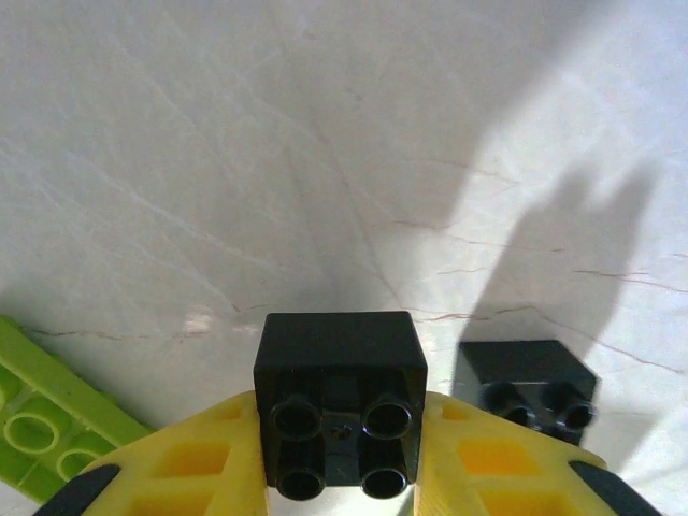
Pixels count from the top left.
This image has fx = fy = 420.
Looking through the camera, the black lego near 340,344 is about 85 mm away.
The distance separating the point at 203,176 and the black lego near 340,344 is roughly 52 mm.
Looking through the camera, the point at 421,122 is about 100 mm away.
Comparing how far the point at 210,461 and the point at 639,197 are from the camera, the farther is the point at 639,197.
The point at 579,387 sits 107 mm from the camera.
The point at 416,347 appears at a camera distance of 84 mm.
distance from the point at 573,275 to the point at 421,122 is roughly 61 mm
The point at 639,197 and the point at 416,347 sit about 77 mm from each other.
